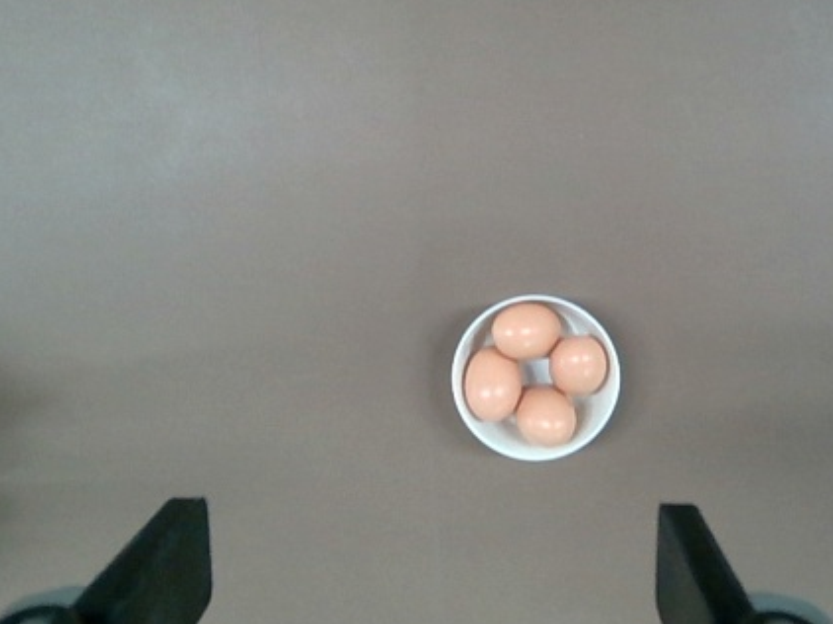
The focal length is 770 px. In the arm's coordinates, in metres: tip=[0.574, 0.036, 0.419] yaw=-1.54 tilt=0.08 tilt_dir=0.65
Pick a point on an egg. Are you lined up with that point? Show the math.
Egg: at (545, 411)
Going straight down, the gripper lands at: (497, 291)
Error right in the image ≈ 0.035 m
Error up in the image ≈ -0.079 m
Image right, in the arm's axes = (cos(yaw), sin(yaw)) = (cos(-1.54), sin(-1.54)) = (0.031, -1.000)
Image up, in the arm's axes = (-sin(yaw), cos(yaw)) = (1.000, 0.031)
Move = error right × image right + error up × image up = 0.035 × (0.031, -1.000) + (-0.079) × (1.000, 0.031) = (-0.078, -0.037) m
Target = tip + move = (0.574, 0.036) + (-0.078, -0.037) = (0.496, -0.001) m
Distance to move = √((-0.078)² + (-0.037)²) = 0.086 m
Lined up (within 0.02 m)? 0.086 ≥ 0.02, so no
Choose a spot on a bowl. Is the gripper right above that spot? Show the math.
Bowl: at (593, 407)
Going straight down, the gripper lands at: (497, 291)
Error right in the image ≈ 0.070 m
Error up in the image ≈ -0.084 m
Image right, in the arm's axes = (cos(yaw), sin(yaw)) = (cos(-1.54), sin(-1.54)) = (0.031, -1.000)
Image up, in the arm's axes = (-sin(yaw), cos(yaw)) = (1.000, 0.031)
Move = error right × image right + error up × image up = 0.070 × (0.031, -1.000) + (-0.084) × (1.000, 0.031) = (-0.082, -0.073) m
Target = tip + move = (0.574, 0.036) + (-0.082, -0.073) = (0.492, -0.037) m
Distance to move = √((-0.082)² + (-0.073)²) = 0.110 m
Lined up (within 0.02 m)? 0.110 ≥ 0.02, so no
